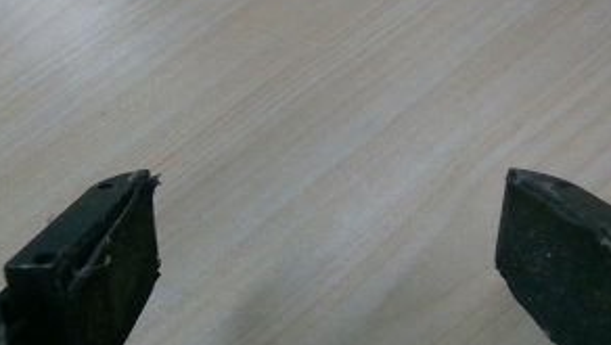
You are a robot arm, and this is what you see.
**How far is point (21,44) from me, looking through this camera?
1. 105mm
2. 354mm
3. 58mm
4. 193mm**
4

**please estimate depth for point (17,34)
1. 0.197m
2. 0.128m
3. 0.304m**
1

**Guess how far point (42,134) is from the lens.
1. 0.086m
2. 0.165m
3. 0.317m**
2

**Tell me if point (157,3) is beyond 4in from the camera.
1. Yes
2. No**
1

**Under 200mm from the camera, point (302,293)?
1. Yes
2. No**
1

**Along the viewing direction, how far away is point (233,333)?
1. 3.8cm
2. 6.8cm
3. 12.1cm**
3

